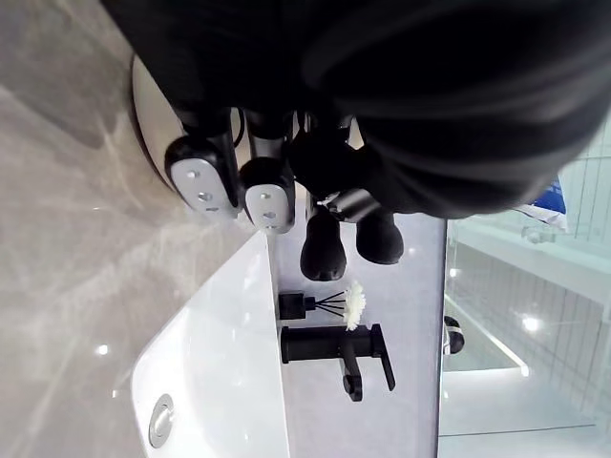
The spot at column 292, row 353 appears at a camera distance of 17.4in.
Between the spot at column 133, row 88 and the spot at column 179, row 218, the more distant from the lens is the spot at column 179, row 218.
The distance from the camera to the spot at column 102, row 82 is 3.3in.
For the spot at column 72, row 357 versus the spot at column 137, row 325, the deeper object is the spot at column 137, row 325.
The spot at column 171, row 128 appears at a camera distance of 4.2in.
